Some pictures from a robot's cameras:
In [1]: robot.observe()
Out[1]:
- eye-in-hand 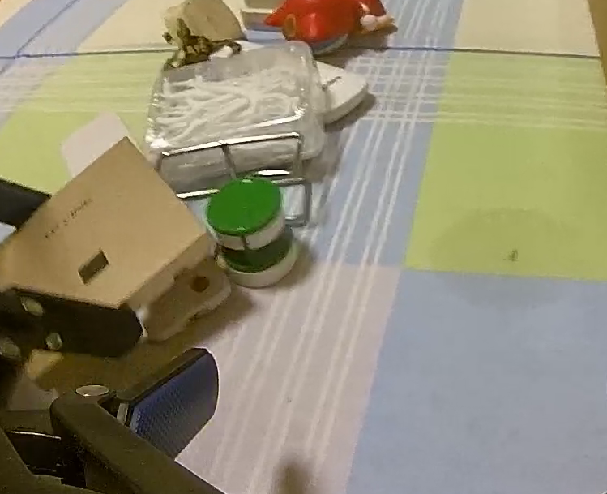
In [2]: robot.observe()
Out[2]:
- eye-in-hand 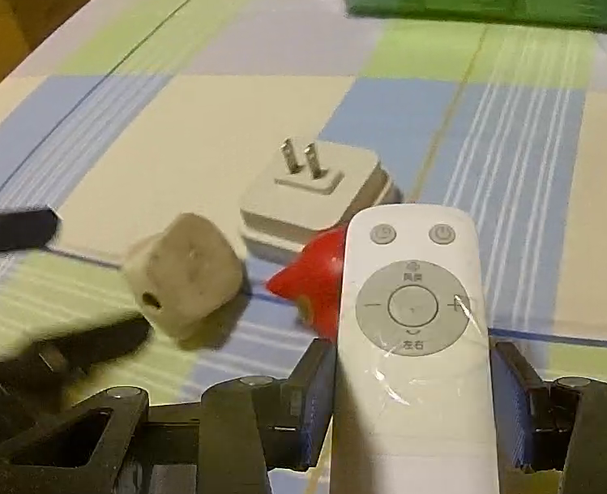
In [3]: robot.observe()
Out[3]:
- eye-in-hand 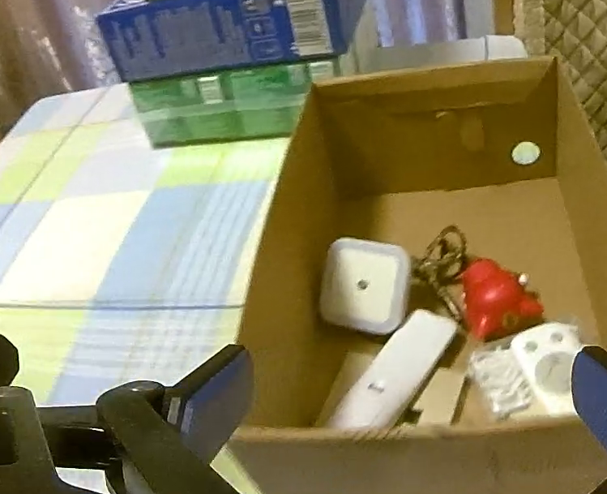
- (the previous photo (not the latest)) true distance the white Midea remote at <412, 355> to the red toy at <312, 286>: 0.092 m
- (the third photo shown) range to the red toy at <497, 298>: 0.400 m
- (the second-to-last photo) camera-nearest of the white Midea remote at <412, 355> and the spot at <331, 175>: The white Midea remote at <412, 355>
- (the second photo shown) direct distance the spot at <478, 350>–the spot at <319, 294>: 0.095 m
